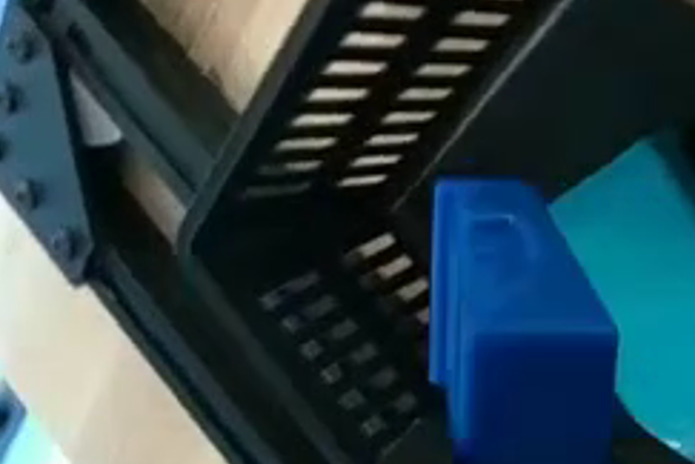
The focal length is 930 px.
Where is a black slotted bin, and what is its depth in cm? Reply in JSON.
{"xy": [501, 44], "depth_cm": 19.7}
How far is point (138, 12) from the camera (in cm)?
25.9
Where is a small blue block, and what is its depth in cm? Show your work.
Position in the image: (521, 327)
Edges: (447, 395), (613, 395)
Apparent size = 613 - 447 = 166 px
Real size ≈ 1.7 cm
Depth = focal length × real size / apparent size = 930 × 1.7 / 166 = 9.5 cm
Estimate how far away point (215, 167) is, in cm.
18.9
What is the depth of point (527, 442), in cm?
9.5
